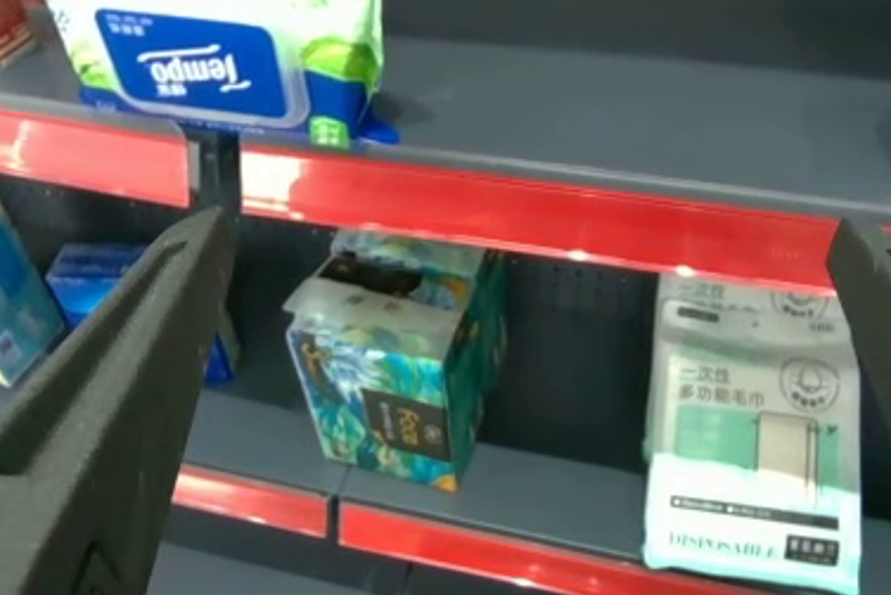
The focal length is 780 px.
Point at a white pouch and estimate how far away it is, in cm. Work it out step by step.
Location: (750, 427)
Edges: (647, 425), (860, 444)
Size in the image = √((860 - 647)² + (444 - 425)²) = 214 px
Real size ≈ 16.7 cm
Depth = focal length × real size / size in the image = 780 × 16.7 / 214 = 60.9 cm
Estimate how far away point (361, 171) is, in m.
0.402
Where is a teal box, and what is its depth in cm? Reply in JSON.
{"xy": [396, 370], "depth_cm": 56.7}
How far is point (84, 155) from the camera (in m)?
0.425
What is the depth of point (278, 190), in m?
0.415
